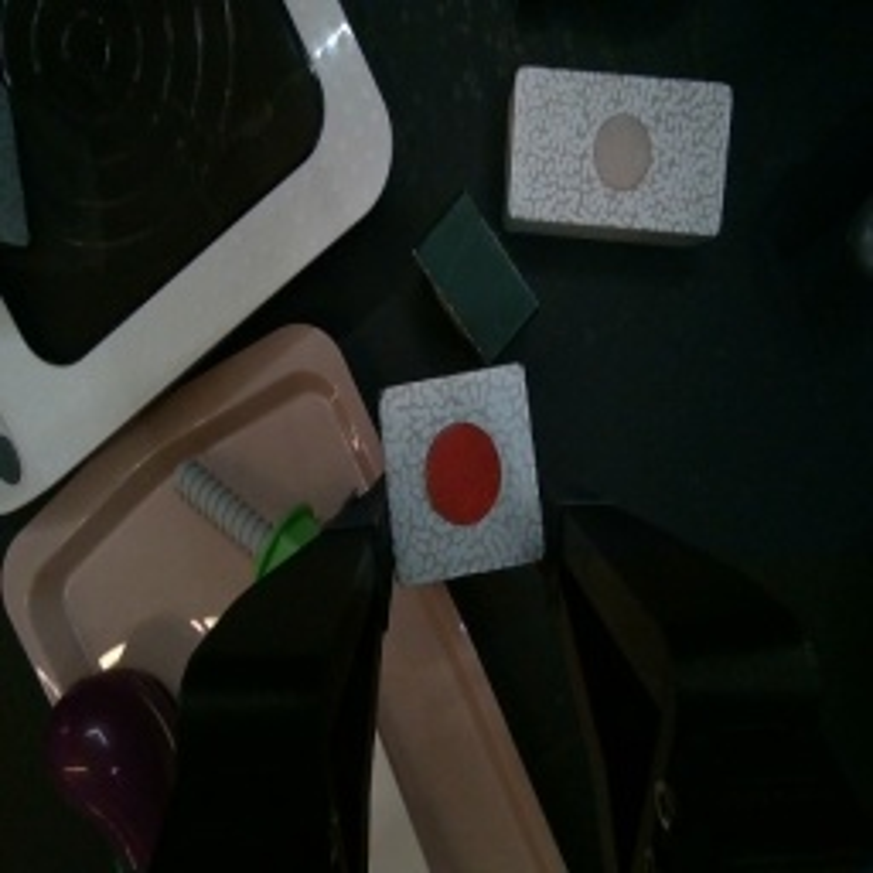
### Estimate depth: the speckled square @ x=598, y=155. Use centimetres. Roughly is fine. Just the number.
17

